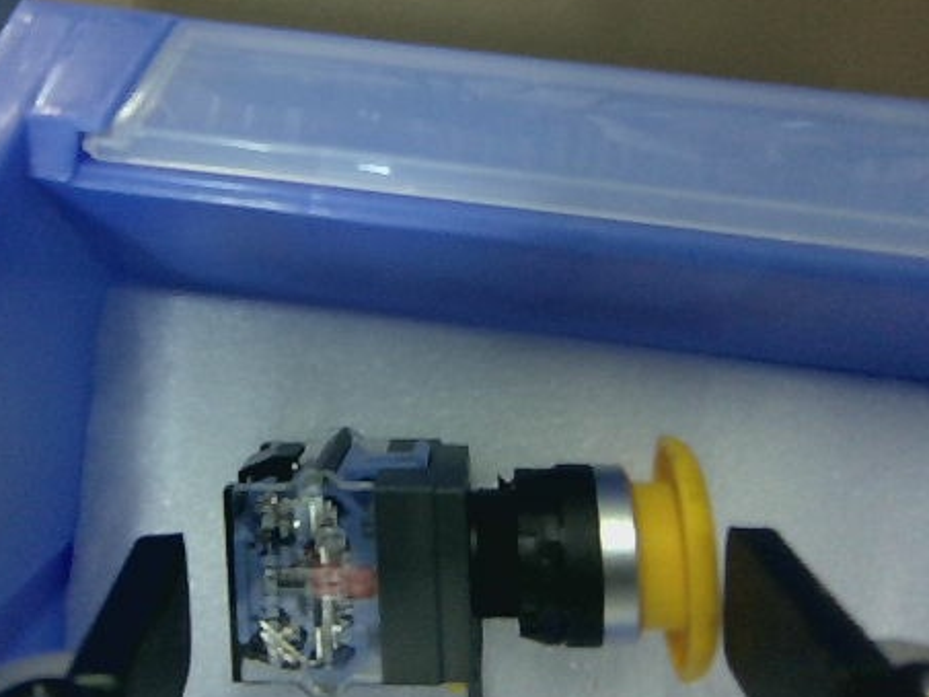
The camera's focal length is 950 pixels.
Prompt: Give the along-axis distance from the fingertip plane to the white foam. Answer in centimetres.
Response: Approximately 2.3cm.

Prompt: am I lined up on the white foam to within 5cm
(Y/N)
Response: N.

